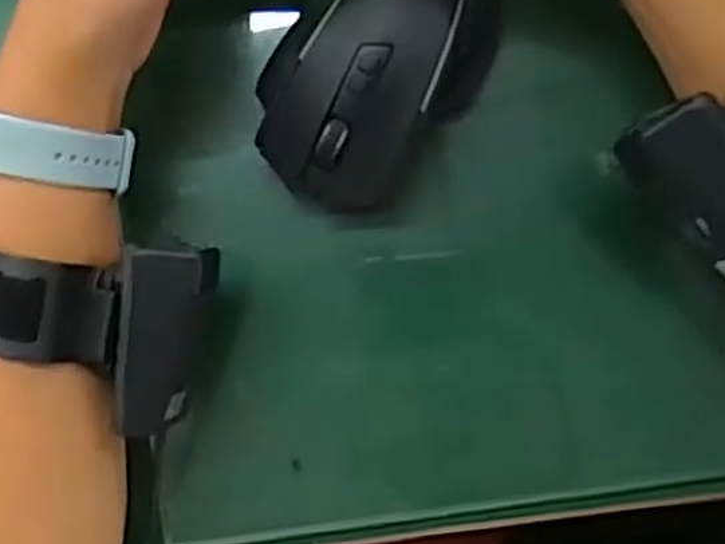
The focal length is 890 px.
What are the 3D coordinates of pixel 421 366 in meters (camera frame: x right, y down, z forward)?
(0.048, 0.078, 0.768)

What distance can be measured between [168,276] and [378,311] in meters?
0.467

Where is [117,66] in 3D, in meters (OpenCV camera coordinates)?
(-0.088, -0.073, 0.307)

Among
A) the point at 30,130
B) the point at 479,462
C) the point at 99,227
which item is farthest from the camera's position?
the point at 479,462

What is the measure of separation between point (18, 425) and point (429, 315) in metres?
0.482

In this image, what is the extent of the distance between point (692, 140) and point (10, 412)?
242 millimetres

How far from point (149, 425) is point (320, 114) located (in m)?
0.132

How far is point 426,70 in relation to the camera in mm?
331

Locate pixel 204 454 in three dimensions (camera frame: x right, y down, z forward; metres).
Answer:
(-0.071, 0.081, 0.401)

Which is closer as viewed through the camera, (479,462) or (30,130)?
(30,130)

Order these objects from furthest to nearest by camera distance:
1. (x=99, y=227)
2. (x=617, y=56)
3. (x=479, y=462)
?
(x=479, y=462) → (x=617, y=56) → (x=99, y=227)

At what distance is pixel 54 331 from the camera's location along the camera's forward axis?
0.999 ft

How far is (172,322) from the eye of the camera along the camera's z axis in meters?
0.320

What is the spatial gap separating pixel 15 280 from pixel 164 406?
0.233 feet

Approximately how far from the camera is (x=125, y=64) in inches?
12.33

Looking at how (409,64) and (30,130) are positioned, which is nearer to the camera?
(30,130)

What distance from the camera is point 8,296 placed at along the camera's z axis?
0.295 m

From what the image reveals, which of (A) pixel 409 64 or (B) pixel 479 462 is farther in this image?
(B) pixel 479 462

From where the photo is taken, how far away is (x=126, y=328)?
313 millimetres

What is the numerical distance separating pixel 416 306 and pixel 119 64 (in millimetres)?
479

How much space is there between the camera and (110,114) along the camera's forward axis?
1.046 feet

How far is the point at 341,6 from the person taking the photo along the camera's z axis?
338mm

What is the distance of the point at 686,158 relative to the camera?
0.295 m
